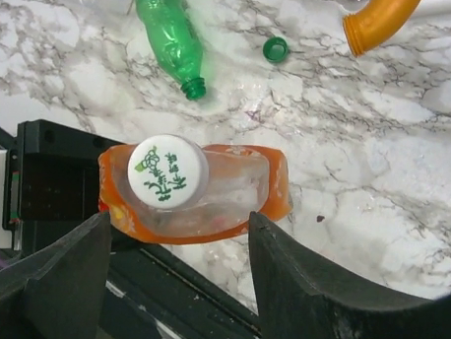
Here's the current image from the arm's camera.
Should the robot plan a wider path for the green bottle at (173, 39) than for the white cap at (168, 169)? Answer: yes
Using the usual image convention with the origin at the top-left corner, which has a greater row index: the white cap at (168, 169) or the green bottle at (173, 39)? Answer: the white cap
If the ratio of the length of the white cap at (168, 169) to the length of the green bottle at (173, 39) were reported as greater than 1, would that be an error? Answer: yes
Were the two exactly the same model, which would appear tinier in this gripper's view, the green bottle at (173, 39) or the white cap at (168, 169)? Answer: the green bottle
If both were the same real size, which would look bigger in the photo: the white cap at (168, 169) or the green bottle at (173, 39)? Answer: the white cap
